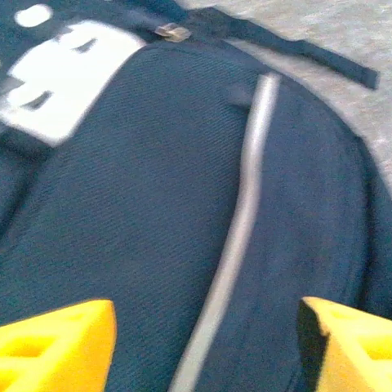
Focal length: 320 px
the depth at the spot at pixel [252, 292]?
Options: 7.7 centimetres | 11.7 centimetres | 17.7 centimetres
17.7 centimetres

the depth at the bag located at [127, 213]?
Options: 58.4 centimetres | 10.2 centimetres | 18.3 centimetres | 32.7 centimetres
18.3 centimetres

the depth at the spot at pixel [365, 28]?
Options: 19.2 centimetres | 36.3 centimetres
36.3 centimetres

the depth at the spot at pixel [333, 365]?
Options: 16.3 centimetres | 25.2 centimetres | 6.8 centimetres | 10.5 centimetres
6.8 centimetres

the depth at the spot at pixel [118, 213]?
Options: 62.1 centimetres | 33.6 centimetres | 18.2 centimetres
18.2 centimetres

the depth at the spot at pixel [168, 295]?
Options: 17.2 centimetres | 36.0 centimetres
17.2 centimetres

